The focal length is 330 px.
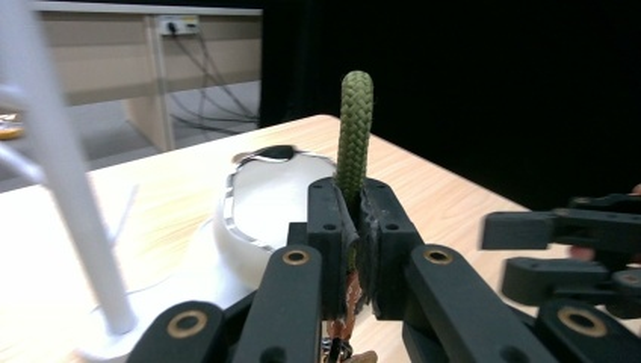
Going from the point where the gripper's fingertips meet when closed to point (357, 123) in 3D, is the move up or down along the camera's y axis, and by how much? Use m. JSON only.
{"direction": "up", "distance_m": 0.024}

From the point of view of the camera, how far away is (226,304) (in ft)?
0.878

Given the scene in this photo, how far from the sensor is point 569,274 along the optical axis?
14.7 centimetres

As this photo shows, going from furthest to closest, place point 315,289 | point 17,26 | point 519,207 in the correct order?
1. point 519,207
2. point 17,26
3. point 315,289

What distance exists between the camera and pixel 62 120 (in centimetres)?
15.4

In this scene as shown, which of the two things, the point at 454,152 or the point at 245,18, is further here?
the point at 245,18

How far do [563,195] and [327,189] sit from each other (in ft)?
3.326

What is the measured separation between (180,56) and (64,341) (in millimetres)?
1570

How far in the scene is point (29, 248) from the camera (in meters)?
0.310

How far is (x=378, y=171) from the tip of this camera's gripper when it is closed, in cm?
41.4

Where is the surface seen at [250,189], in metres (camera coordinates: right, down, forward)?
(-0.063, 0.007, 0.294)

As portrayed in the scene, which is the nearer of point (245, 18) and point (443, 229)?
point (443, 229)

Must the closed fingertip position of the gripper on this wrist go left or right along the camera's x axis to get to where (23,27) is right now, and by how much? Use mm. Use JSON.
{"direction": "left", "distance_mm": 129}

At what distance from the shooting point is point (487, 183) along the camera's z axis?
1.012 meters

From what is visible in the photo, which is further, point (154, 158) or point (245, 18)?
point (245, 18)

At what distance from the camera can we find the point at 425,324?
0.229 feet

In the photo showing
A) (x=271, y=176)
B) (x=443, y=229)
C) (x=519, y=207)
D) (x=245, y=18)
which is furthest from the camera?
(x=245, y=18)

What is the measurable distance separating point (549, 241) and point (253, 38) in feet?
6.138

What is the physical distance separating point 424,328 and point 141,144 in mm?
1950

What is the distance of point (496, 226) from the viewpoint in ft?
0.624

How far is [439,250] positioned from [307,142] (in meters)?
0.520

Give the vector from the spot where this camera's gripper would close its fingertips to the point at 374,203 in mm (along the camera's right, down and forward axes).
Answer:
(5, -1, -22)

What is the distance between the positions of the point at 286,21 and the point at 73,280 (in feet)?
4.136

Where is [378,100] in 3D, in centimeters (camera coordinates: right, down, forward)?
(21.8, -30.5, 123.0)

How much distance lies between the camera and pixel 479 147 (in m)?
0.994

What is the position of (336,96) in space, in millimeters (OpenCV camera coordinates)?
(67, -361, 1384)

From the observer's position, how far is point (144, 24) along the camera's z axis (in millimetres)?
1407
